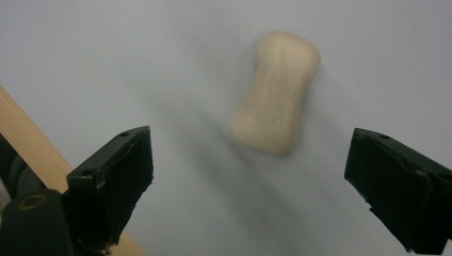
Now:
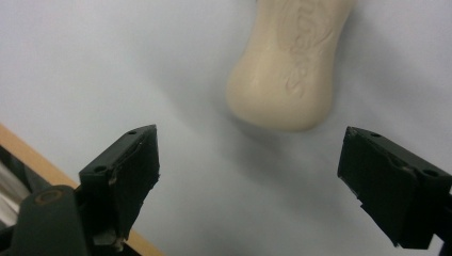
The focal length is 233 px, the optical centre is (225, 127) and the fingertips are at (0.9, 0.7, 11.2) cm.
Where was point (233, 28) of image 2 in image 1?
[237, 85]
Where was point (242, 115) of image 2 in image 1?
[241, 137]
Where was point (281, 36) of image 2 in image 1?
[270, 90]
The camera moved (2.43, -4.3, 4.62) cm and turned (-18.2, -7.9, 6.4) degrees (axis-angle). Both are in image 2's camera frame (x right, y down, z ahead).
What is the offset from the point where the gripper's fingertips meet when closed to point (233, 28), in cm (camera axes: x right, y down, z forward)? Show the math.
In image 1: (237, 85)
Lens distortion: small
Without the rotation = (237, 85) rotated by (18.2, 7.9, -6.4) degrees = (263, -4)
Disparity in y = -4 - 28 = -32 px
Pixels from centre = -4 - 127 = -131 px
Depth = (focal length · move down - pixels from centre · move ahead) / disparity = (233 · (-4.3) - (-131) · 4.62) / (-32) = (-1001.9 - (-605.22)) / (-32) = -396.68 / (-32) = 12.4 cm
Right of the camera = (x - centre x) · depth / focal length = (233 - 225) · 12.4 / 233 = 0.4 cm
Down from the camera = (y - centre y) · depth / focal length = (28 - 127) · 12.4 / 233 = -5.3 cm
From the fingertips = (right, down, depth) - fingertips = (0.4, -5.3, 12.4) - (0.9, 0.7, 11.2) = (-0.5, -6.0, 1.2) cm
Between the fingers? no
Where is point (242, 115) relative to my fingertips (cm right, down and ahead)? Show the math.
In image 1: (241, 137)
Lens distortion: small
Without the rotation = (241, 137) rotated by (18.2, 7.9, -6.4) degrees = (272, 57)
Disparity in y = 57 - 115 = -58 px
Pixels from centre = 57 - 127 = -70 px
Depth = (focal length · move down - pixels from centre · move ahead) / disparity = (233 · (-4.3) - (-70) · 4.62) / (-58) = (-1001.9 - (-323.4)) / (-58) = -678.5 / (-58) = 11.7 cm
Right of the camera = (x - centre x) · depth / focal length = (242 - 225) · 11.7 / 233 = 0.9 cm
Down from the camera = (y - centre y) · depth / focal length = (115 - 127) · 11.7 / 233 = -0.6 cm
From the fingertips = (right, down, depth) - fingertips = (0.9, -0.6, 11.7) - (0.9, 0.7, 11.2) = (0.0, -1.3, 0.5) cm
Between the fingers? maybe
